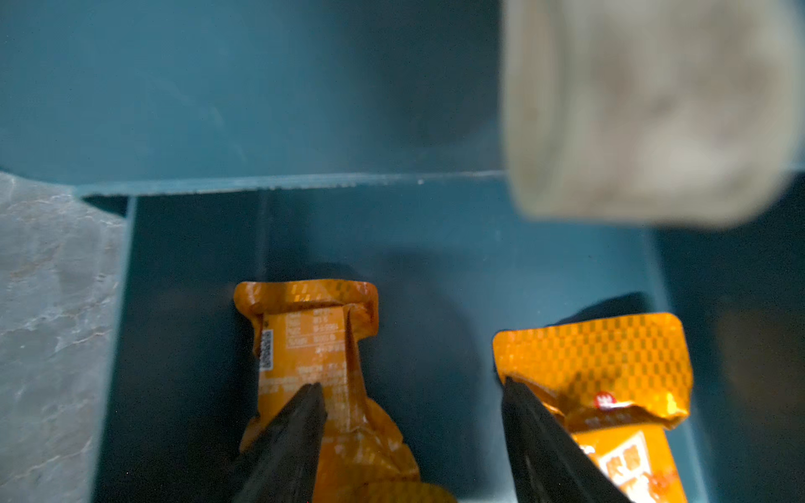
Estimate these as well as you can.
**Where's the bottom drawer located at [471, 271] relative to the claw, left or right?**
right

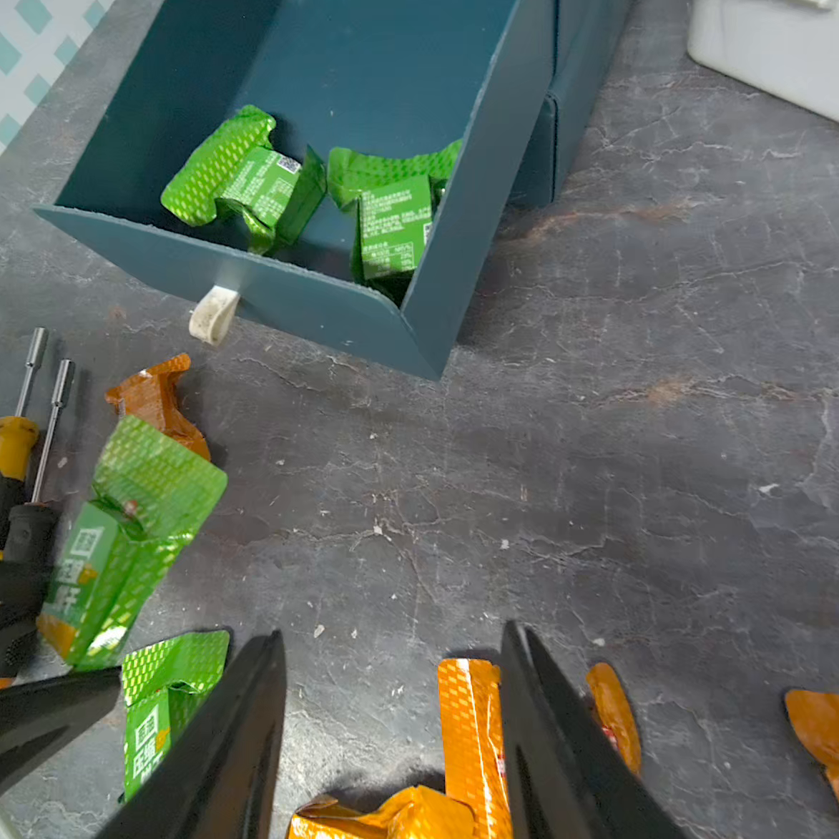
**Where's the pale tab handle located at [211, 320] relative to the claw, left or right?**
left

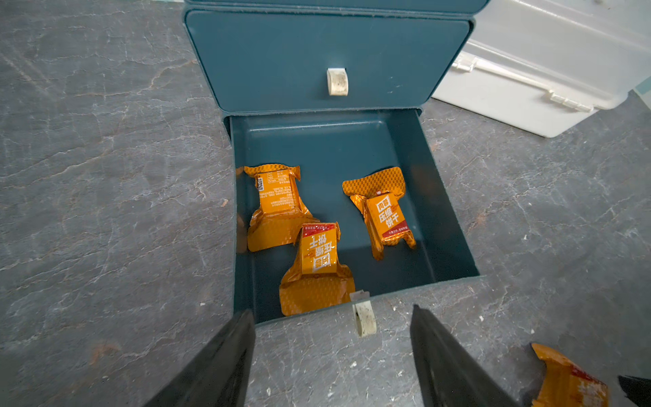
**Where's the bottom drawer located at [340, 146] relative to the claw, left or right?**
right

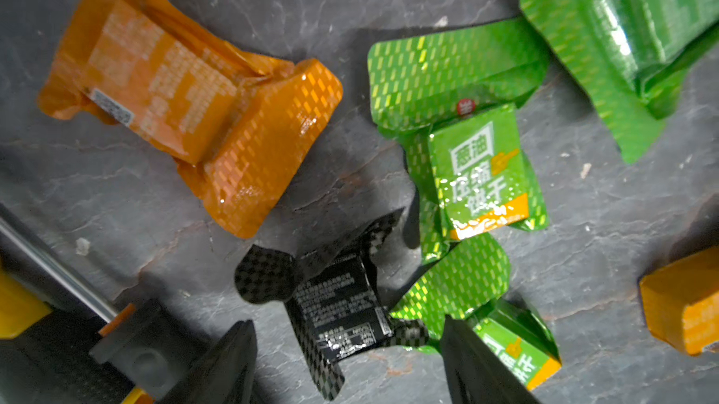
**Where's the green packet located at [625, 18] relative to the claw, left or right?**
right

